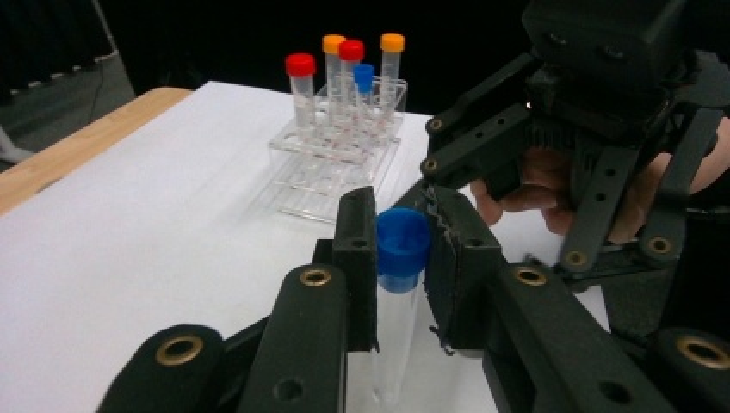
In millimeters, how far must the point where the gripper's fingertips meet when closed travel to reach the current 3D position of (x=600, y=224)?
67

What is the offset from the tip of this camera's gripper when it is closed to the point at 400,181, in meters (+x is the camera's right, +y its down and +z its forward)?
(0.026, -0.034, 0.268)

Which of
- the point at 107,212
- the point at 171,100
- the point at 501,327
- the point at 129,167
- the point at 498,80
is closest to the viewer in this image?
the point at 501,327

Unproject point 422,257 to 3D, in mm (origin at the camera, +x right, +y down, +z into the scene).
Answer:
(14, 12, 91)

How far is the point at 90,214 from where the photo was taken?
33.1 centimetres

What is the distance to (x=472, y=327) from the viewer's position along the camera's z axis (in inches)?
3.06

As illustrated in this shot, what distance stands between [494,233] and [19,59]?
7.819 ft

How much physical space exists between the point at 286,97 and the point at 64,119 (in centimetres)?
170.4

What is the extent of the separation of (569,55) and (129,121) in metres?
0.530

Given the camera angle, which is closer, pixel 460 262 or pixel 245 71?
pixel 460 262

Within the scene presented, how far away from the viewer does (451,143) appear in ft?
0.538

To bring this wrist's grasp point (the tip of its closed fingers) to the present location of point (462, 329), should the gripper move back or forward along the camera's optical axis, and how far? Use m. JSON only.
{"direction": "back", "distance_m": 0.036}

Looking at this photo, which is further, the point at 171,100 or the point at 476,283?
the point at 171,100

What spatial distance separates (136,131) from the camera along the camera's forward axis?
440 millimetres

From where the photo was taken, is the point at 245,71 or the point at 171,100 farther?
the point at 245,71

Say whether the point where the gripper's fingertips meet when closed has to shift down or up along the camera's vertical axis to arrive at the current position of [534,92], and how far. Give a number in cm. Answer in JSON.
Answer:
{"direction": "up", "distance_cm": 5.6}

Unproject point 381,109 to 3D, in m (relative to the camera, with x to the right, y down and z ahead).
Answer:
(0.016, -0.093, 0.356)

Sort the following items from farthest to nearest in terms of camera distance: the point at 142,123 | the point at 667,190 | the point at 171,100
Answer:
the point at 171,100 > the point at 142,123 > the point at 667,190

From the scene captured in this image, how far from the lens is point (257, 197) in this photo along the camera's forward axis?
14.00 inches

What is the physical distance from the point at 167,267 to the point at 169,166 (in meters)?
0.144

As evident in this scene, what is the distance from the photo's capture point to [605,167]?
5.15 inches

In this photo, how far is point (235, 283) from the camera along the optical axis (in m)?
0.280

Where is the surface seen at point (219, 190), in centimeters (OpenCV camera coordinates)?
(-14.1, -1.7, 36.3)

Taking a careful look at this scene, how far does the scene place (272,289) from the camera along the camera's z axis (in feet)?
0.905

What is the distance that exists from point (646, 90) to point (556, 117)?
3.1cm

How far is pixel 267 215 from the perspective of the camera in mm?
337

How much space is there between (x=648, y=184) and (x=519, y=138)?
0.163 ft
